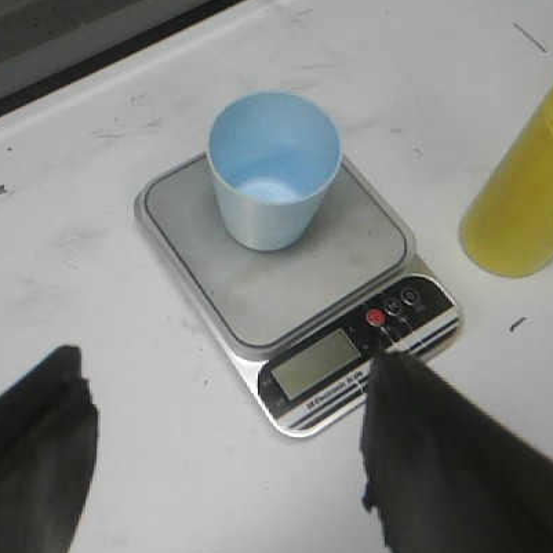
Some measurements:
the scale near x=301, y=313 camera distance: 41.8 centimetres.
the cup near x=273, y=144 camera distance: 40.8 centimetres.
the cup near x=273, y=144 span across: 7.1 centimetres.
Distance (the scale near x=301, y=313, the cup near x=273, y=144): 10.5 centimetres.
